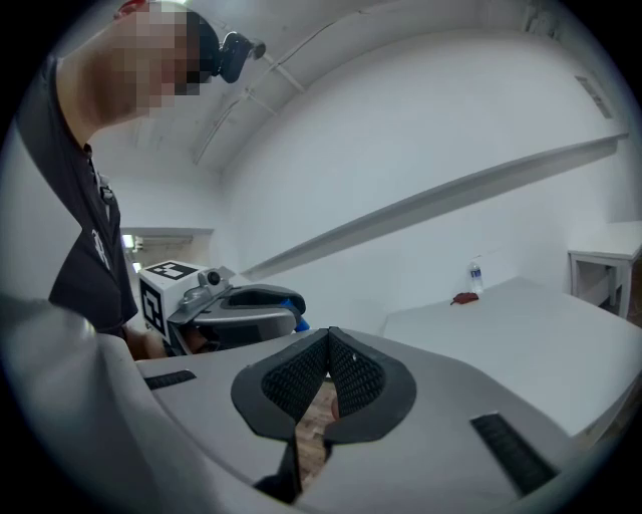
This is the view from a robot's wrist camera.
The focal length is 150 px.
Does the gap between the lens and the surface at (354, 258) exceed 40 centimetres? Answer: yes
